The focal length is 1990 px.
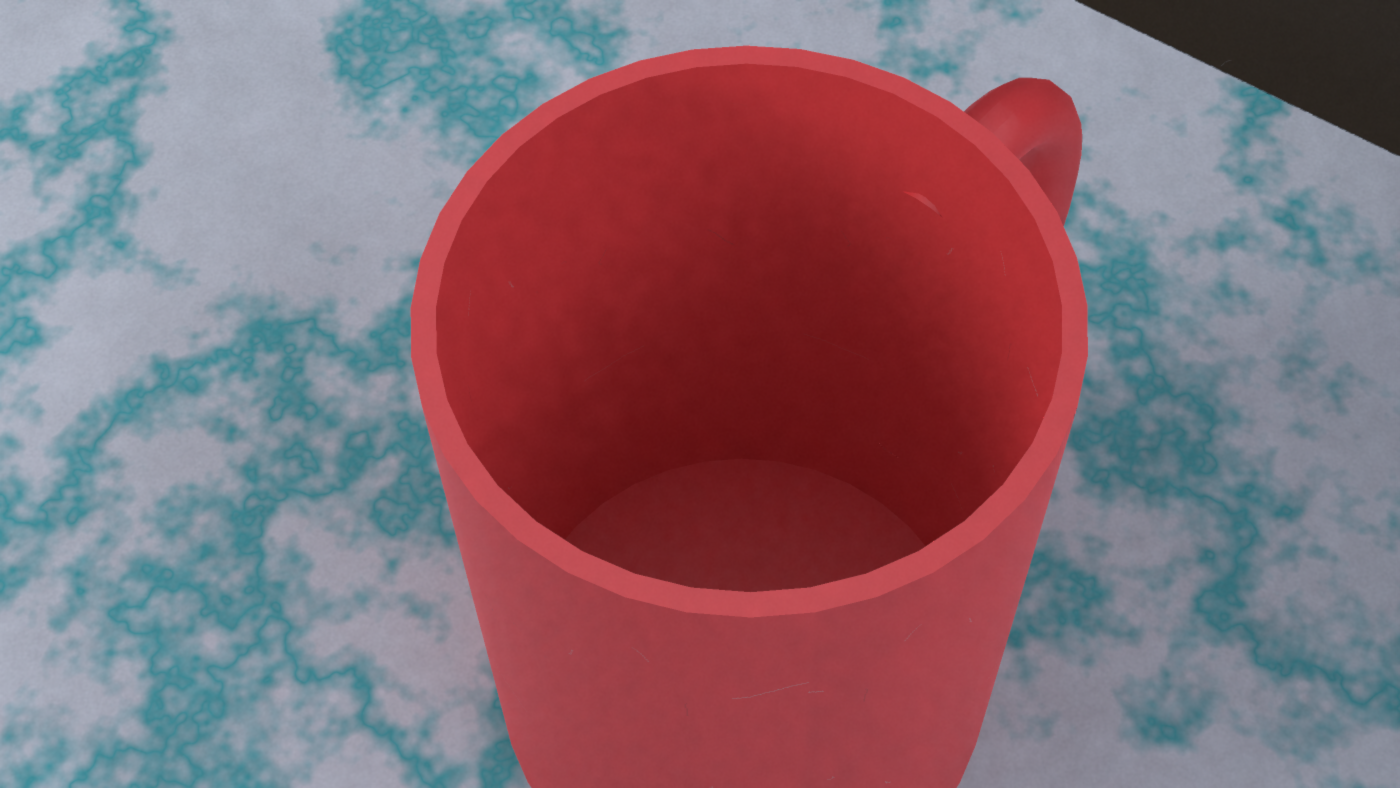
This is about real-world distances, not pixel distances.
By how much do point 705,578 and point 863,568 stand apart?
0.027 metres

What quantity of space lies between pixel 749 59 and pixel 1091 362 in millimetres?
128

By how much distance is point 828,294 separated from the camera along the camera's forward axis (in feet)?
0.973

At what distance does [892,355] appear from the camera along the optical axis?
0.301m

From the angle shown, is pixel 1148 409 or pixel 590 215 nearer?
pixel 590 215

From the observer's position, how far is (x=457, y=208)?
0.243 metres

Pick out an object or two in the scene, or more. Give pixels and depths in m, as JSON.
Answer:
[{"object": "mug", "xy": [753, 413], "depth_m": 0.331}]

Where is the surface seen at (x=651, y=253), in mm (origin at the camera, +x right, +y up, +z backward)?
(-7, 20, -287)

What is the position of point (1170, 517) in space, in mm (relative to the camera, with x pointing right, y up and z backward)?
(81, -21, -343)

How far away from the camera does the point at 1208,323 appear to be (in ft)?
1.191

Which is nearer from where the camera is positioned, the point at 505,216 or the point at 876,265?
the point at 505,216

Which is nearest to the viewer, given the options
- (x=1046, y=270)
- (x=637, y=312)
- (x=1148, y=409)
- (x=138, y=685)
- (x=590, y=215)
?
(x=1046, y=270)

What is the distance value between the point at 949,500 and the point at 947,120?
84 mm

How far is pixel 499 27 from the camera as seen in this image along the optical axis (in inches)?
15.79

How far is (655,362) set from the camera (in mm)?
313

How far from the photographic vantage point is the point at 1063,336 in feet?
0.764

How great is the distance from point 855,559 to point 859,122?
0.324 feet

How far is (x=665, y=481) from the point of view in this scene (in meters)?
0.343
